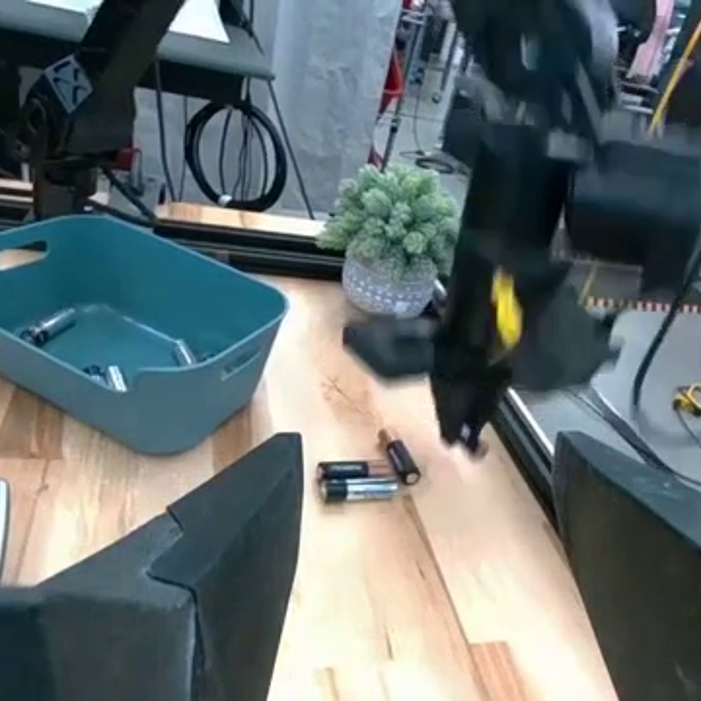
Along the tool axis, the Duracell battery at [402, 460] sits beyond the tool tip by 29 centimetres.
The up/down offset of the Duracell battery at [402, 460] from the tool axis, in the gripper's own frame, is 17 centimetres down.
